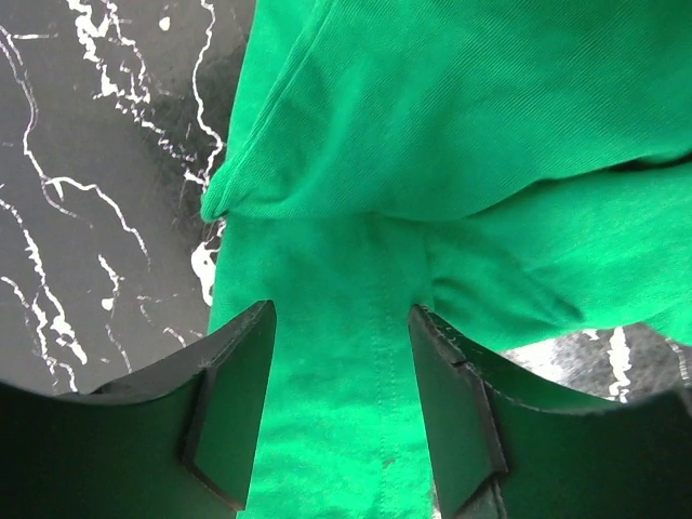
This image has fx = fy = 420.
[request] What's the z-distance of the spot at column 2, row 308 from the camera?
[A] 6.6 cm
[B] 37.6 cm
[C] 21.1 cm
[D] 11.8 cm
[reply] [C]
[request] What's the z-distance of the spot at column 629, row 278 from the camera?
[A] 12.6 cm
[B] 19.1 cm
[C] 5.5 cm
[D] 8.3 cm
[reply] [A]
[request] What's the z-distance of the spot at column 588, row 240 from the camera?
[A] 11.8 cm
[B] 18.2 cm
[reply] [A]
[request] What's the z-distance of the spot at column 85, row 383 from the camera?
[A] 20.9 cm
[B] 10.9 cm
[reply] [A]
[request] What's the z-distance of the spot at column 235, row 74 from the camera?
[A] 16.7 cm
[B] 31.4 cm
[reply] [A]
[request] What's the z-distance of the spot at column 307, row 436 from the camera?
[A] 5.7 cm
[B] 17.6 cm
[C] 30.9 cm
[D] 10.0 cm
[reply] [B]
